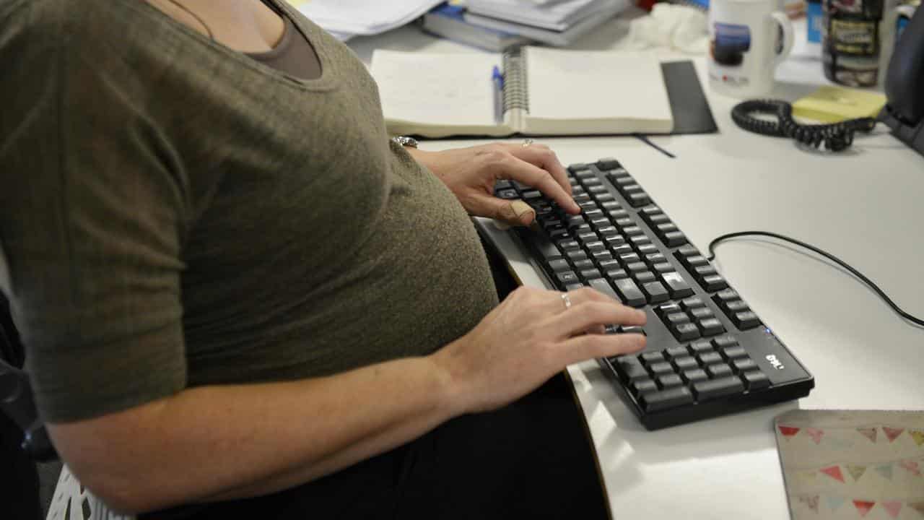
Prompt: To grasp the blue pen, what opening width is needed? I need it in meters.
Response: 0.01 metres

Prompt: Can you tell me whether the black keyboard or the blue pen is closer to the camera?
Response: the black keyboard

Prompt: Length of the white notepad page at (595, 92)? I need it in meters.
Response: 0.18 metres

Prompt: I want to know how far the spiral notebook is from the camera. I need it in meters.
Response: 1.71 metres

